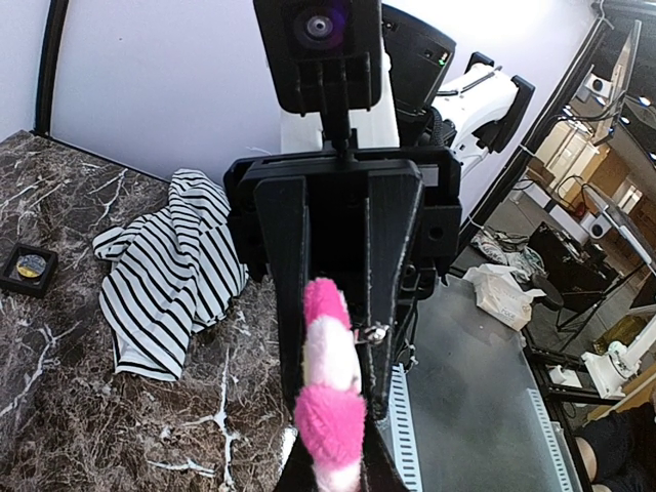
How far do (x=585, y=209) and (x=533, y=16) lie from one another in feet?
1.309

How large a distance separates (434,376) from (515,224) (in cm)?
404.2

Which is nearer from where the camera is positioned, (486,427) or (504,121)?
(504,121)

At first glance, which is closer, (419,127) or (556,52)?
(419,127)

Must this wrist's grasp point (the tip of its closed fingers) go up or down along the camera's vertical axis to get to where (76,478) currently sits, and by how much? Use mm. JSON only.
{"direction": "down", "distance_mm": 170}

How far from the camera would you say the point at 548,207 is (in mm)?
648

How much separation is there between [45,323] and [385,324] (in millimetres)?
425

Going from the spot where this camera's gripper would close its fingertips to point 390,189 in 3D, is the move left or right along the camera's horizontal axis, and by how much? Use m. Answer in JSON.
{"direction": "right", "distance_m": 0.020}

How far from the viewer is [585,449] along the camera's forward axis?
0.587 metres

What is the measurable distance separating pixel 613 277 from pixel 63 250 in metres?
4.391

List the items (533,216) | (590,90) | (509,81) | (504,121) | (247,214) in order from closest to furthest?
(247,214) < (509,81) < (504,121) < (590,90) < (533,216)

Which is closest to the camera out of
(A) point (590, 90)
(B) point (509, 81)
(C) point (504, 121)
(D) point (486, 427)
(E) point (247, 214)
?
(E) point (247, 214)

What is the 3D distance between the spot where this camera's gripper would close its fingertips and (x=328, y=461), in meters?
0.031

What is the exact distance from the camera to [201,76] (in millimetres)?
574

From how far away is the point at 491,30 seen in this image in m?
0.515

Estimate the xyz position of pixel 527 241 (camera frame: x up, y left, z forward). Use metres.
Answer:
(0.029, -2.271, 3.491)

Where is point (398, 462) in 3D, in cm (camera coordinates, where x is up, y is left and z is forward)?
(-28.6, -9.7, 39.3)

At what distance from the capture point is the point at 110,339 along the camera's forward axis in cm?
35.7

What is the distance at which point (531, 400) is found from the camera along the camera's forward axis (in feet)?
1.971

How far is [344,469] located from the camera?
6.3cm

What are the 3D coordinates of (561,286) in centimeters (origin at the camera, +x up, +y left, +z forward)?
(-44.2, -246.5, 307.4)

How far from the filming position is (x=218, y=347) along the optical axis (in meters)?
0.427

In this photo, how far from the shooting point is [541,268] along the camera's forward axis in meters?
3.189

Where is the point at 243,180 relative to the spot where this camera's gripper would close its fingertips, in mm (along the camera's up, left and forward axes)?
(80, 36, 48)

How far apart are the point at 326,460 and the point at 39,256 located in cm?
48.9

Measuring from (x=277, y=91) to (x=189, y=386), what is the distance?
1.195 ft

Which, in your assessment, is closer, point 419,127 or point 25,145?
point 419,127
